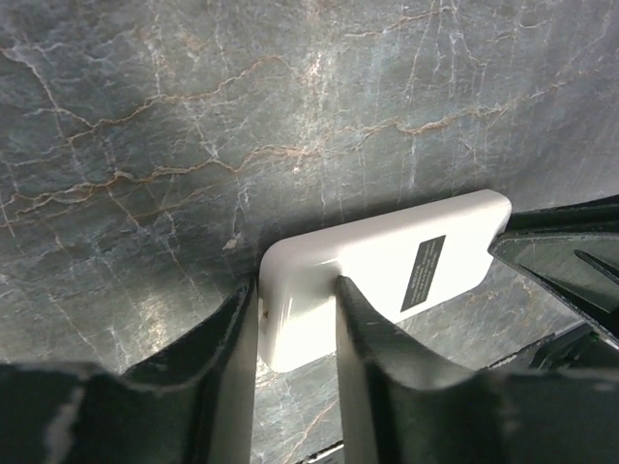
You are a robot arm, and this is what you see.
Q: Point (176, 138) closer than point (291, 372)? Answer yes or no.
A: Yes.
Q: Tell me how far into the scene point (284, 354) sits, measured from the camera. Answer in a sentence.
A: Point (284, 354) appears at a camera distance of 0.152 m.
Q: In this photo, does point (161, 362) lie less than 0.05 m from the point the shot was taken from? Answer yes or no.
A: No.
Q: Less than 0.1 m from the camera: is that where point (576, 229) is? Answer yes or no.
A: No.
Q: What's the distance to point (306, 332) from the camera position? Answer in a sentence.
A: Point (306, 332) sits 0.153 m from the camera.
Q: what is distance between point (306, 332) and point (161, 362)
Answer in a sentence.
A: Point (161, 362) lies at a distance from point (306, 332) of about 0.082 m.
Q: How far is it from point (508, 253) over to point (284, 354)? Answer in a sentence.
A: A string stretched from point (508, 253) to point (284, 354) would measure 0.122 m.
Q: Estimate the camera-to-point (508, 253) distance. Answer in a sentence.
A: Point (508, 253) sits 0.204 m from the camera.
